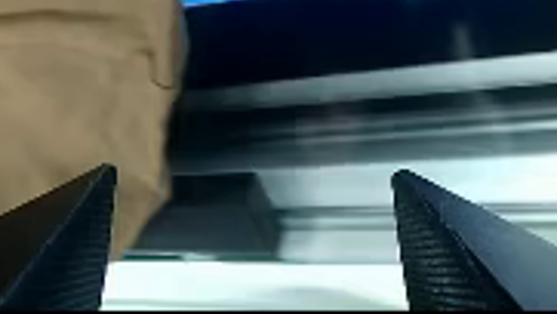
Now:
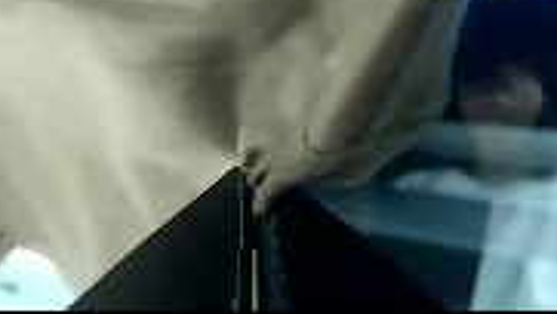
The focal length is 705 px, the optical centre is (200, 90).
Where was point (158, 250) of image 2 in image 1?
on the gripper
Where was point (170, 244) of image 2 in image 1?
on the gripper
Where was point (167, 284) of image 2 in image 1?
on the gripper
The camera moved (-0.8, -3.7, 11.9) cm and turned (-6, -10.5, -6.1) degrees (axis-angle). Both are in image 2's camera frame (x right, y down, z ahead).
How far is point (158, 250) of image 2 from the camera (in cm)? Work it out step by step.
Match in image 1: it moves with the camera, so can't triangulate
Depth by eye: about 12.2 cm
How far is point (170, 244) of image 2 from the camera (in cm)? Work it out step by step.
Match in image 1: it moves with the camera, so can't triangulate
Depth by eye: about 12.4 cm
